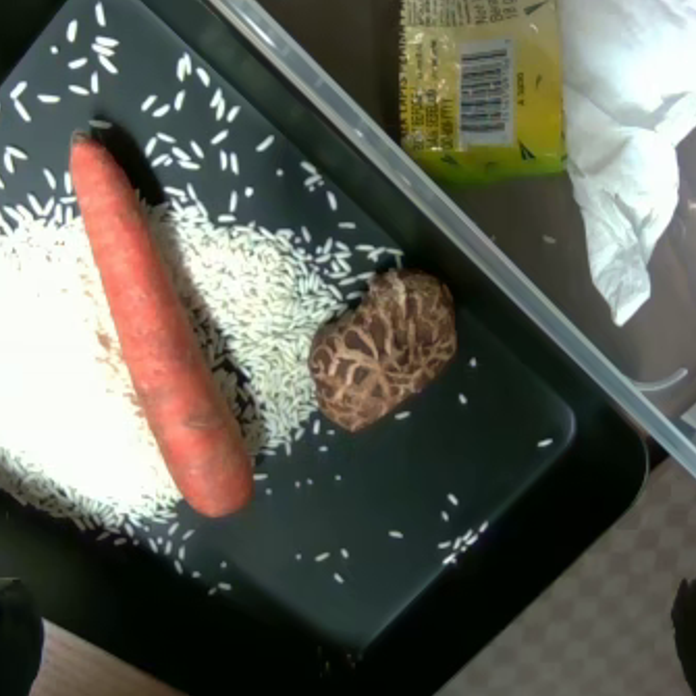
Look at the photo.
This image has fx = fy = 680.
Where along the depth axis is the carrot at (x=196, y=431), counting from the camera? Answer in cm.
Roughly 23.0 cm

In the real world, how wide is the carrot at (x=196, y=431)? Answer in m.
Roughly 0.022 m

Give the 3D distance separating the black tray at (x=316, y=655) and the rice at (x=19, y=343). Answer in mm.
Roughly 187 mm

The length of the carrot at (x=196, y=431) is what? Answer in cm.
Roughly 13.2 cm

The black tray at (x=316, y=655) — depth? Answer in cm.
Roughly 30.9 cm

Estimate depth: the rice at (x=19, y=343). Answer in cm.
Roughly 23.6 cm

